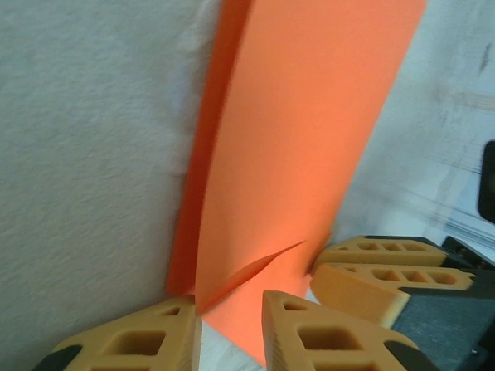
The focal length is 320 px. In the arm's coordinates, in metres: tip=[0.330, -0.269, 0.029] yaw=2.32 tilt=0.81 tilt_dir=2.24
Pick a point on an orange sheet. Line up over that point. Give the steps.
Orange sheet: pixel (306, 65)
Spot straight below the gripper: (206, 288)
Offset right in the image ≈ 0.040 m
Offset up in the image ≈ 0.061 m
Image right, in the arm's axes = (cos(yaw), sin(yaw)) = (cos(2.32), sin(2.32)) = (-0.681, 0.732)
Image up, in the arm's axes = (-sin(yaw), cos(yaw)) = (-0.732, -0.681)
Move = offset right × image right + offset up × image up = 0.040 × (-0.681, 0.732) + 0.061 × (-0.732, -0.681) = (-0.072, -0.012) m
Target = tip + move = (0.330, -0.269) + (-0.072, -0.012) = (0.258, -0.281) m
Length of the move = √((-0.072)² + (-0.012)²) = 0.073 m
Lined up before moving (within 0.02 m)? 0.073 ≥ 0.02, so no
